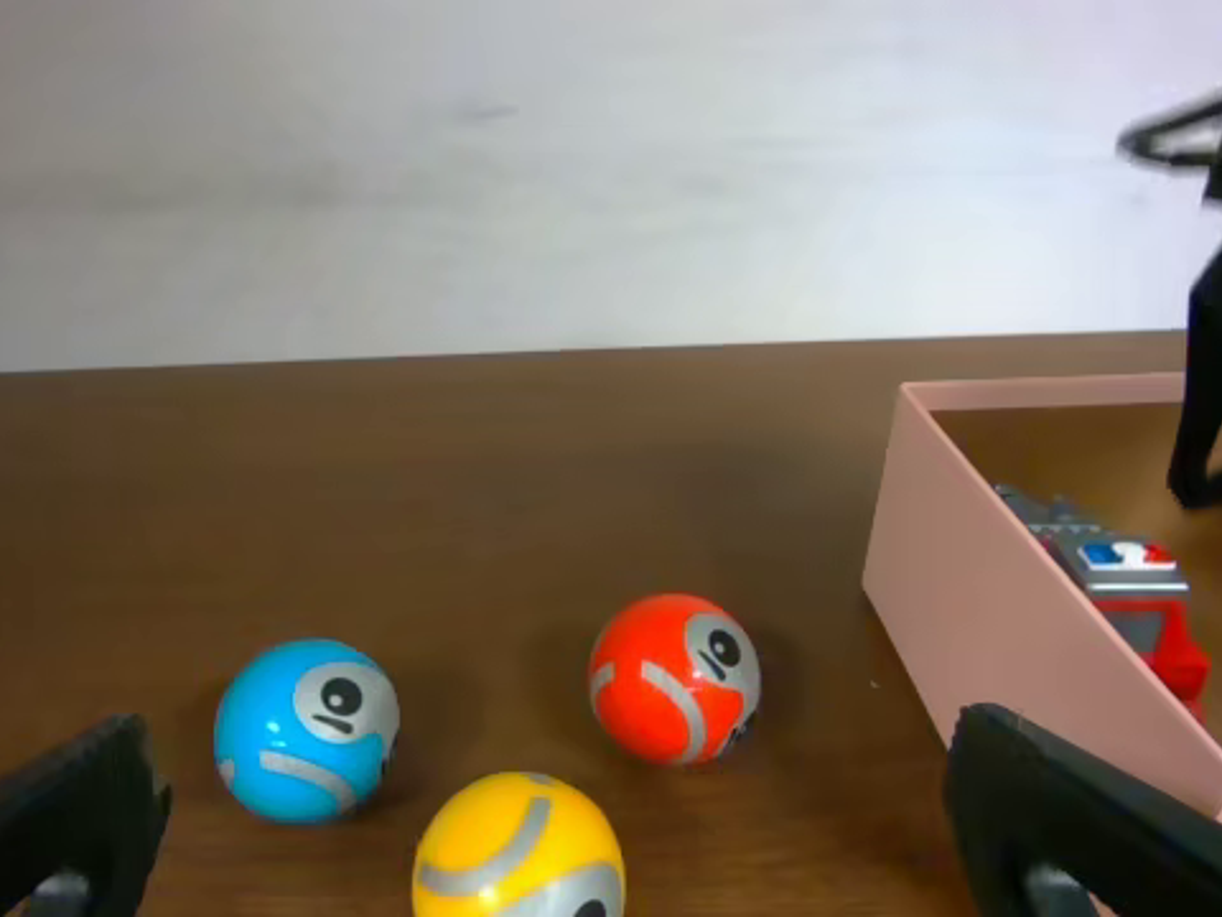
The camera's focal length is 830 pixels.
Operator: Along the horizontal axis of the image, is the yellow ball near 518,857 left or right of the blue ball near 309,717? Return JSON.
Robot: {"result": "right"}
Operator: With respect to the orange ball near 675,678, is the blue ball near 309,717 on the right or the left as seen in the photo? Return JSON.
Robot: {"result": "left"}
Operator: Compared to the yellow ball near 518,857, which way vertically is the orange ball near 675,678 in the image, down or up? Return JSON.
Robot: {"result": "up"}
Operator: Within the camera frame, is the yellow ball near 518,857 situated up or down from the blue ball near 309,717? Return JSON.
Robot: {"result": "down"}
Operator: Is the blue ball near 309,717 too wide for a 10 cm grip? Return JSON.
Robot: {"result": false}
